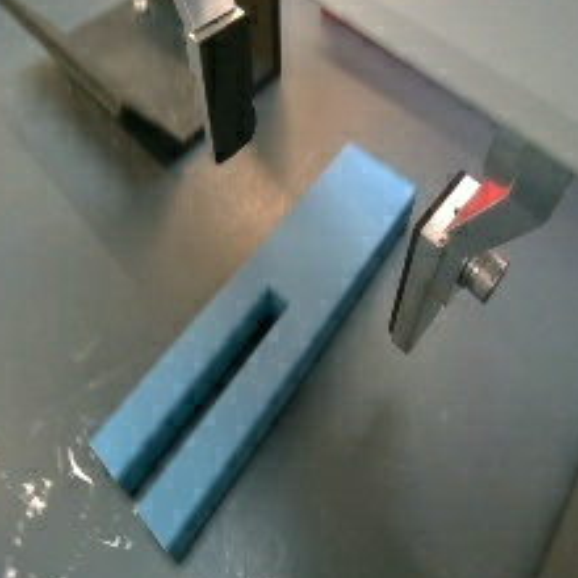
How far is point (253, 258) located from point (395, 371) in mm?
67

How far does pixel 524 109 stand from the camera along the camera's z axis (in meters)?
0.06

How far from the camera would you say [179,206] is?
0.673 feet

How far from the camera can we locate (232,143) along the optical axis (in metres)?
0.16

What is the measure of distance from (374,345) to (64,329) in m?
0.13

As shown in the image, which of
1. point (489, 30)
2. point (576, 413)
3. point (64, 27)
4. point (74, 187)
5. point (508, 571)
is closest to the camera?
point (489, 30)

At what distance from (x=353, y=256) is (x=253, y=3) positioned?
5.35 inches

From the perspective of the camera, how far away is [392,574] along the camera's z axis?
0.428 feet

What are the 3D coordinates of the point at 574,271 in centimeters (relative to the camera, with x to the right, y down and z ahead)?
(13.1, -0.6, 18.6)

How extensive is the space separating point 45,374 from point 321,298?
11.3cm

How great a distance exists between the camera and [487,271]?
108 millimetres

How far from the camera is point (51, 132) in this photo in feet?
0.76

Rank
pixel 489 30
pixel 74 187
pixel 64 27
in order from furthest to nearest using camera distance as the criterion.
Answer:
1. pixel 64 27
2. pixel 74 187
3. pixel 489 30

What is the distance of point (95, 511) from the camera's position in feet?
0.46

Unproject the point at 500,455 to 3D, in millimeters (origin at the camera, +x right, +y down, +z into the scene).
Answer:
(78, 46, 148)

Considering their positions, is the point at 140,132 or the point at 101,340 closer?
the point at 101,340

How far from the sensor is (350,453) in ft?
0.49

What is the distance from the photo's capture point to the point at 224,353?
0.506 feet

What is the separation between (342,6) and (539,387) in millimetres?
140

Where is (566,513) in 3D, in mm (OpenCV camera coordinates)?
(91, 55, 131)

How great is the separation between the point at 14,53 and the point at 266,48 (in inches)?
6.58

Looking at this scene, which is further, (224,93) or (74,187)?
(74,187)

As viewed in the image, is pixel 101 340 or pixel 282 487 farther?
pixel 101 340
